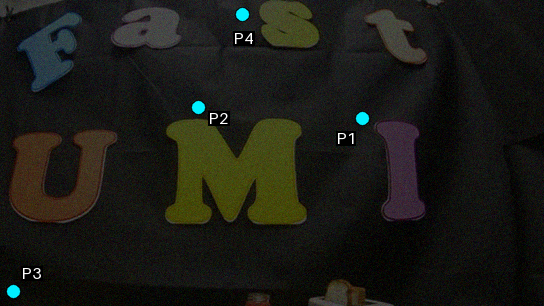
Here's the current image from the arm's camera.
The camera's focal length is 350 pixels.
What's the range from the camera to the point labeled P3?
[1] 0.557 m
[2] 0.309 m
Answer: 1
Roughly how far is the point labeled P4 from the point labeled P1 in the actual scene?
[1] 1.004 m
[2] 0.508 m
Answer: 2
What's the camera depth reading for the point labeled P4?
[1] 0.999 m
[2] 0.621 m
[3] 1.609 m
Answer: 1
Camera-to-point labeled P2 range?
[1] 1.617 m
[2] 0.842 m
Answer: 2
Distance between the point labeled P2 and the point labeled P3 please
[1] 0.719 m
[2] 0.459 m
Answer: 1
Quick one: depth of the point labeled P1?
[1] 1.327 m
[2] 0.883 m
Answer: 2
